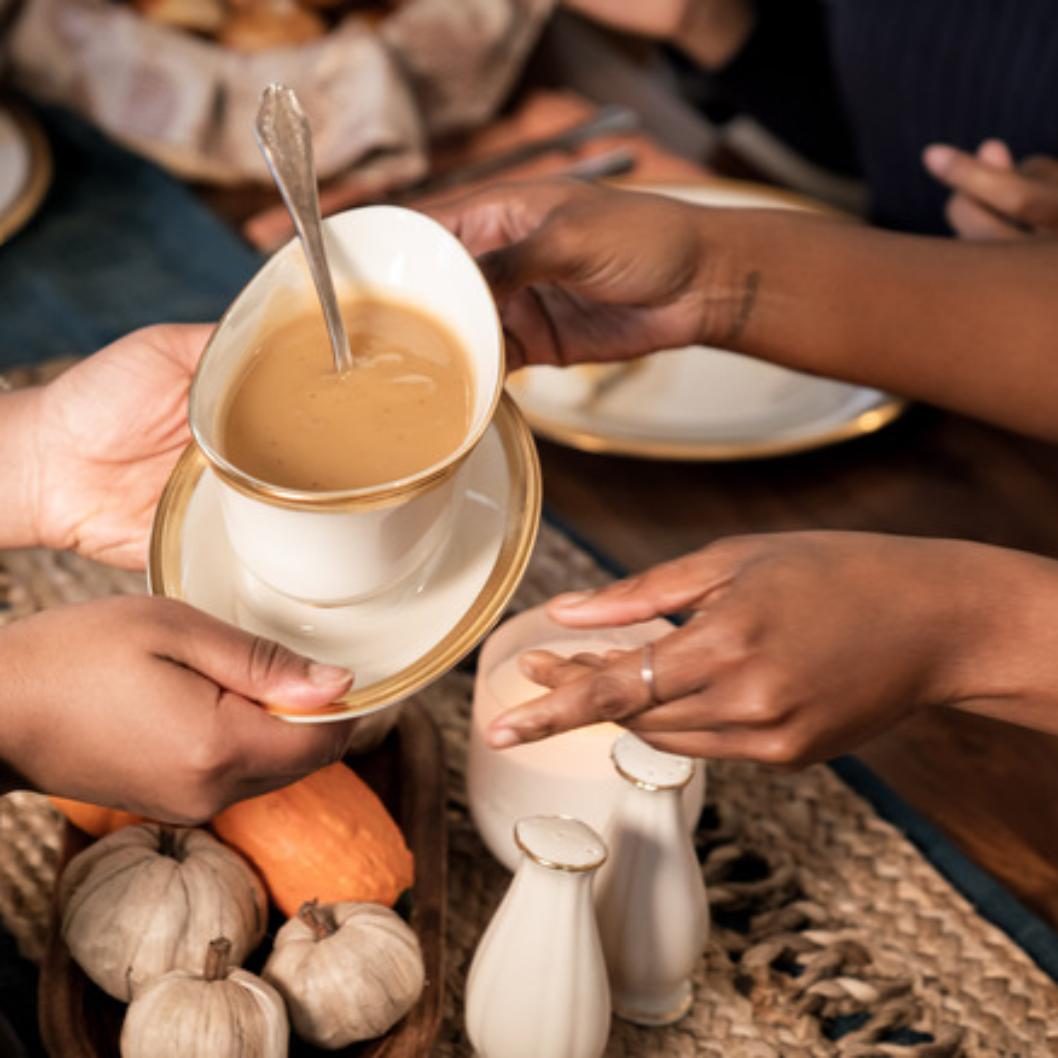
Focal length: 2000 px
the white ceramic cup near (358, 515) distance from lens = 27.3 inches
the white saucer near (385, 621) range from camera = 29.9 inches
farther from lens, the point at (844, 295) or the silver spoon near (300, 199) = the point at (844, 295)
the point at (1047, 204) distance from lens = 41.8 inches
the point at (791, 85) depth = 56.7 inches
